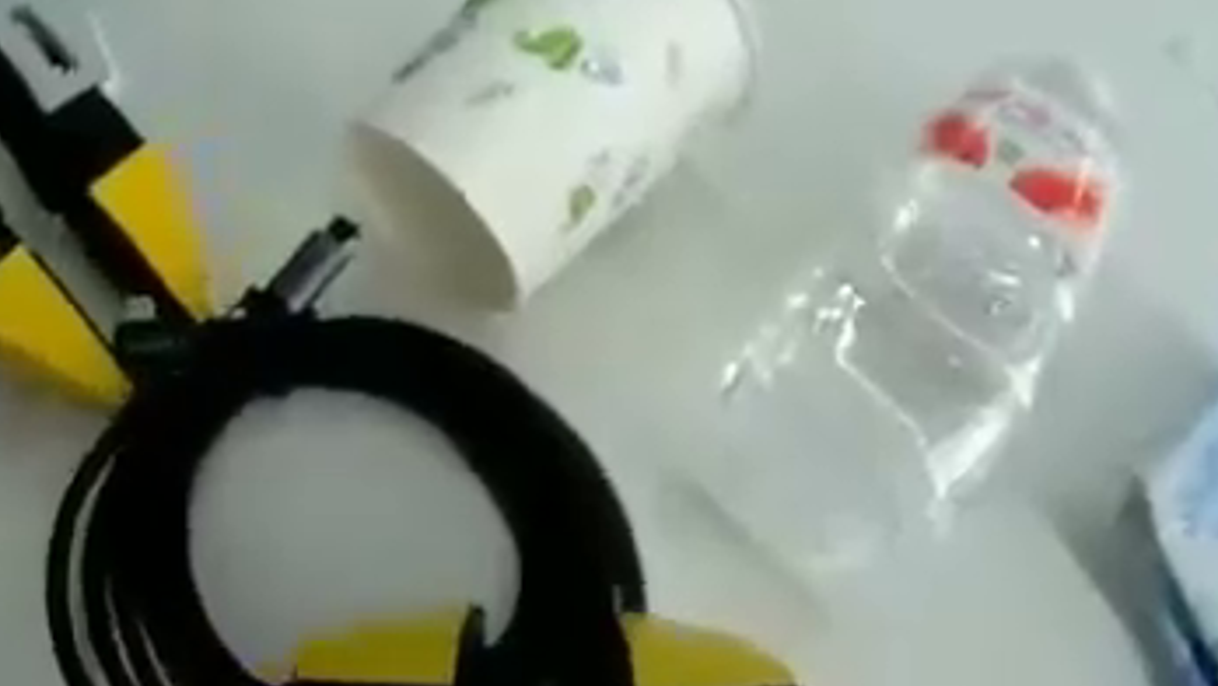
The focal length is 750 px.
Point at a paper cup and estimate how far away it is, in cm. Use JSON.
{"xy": [586, 61], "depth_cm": 14.3}
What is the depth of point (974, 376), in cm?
10.9
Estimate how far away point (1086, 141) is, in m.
0.135
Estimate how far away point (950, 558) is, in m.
0.132
